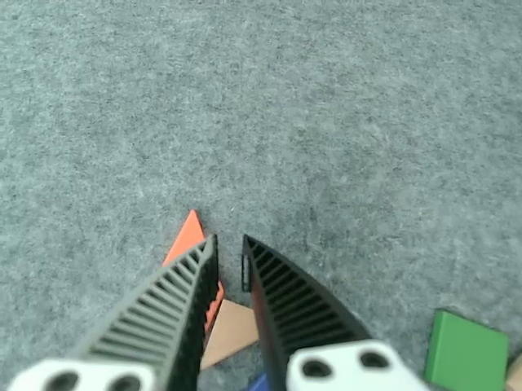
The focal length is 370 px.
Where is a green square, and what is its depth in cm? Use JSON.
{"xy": [468, 352], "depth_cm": 18.2}
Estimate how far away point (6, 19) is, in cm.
24.6
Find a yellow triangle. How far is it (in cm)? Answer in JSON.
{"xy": [234, 330], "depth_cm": 17.5}
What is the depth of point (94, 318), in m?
0.18
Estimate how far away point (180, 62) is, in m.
0.24
